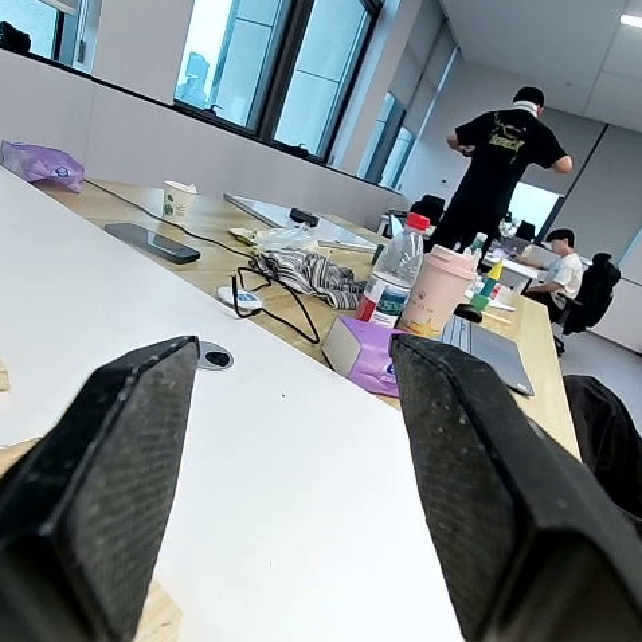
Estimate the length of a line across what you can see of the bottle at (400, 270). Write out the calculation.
Physical size ~ 6.2 cm
Opposite edges: (376, 261), (416, 277)
Size in pixels = sqrt((416 - 376)**2 + (277 - 261)**2) = 43 px
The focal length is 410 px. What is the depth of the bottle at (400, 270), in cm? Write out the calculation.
Depth = focal length * physical size / size in pixels = 410 * 6.2 / 43 = 59.1 cm
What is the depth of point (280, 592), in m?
0.237
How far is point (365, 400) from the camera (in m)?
0.475
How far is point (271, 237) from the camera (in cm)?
100.5
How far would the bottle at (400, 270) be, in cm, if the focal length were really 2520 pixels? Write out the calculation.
Depth = focal length * physical size / size in pixels = 2520 * 6.2 / 43 = 363.3 cm
